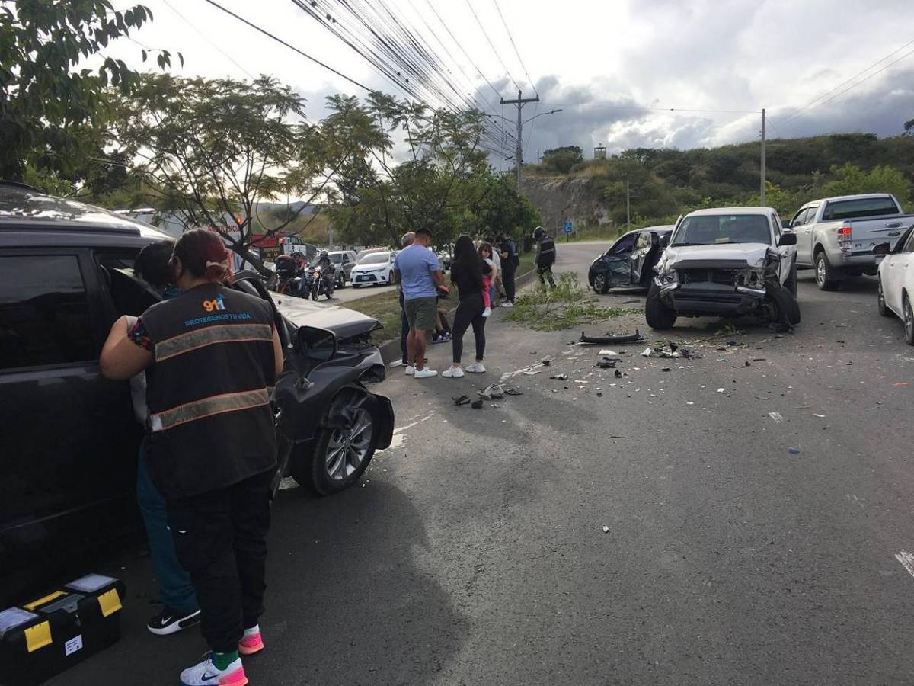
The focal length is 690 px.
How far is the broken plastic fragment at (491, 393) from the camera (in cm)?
778.9
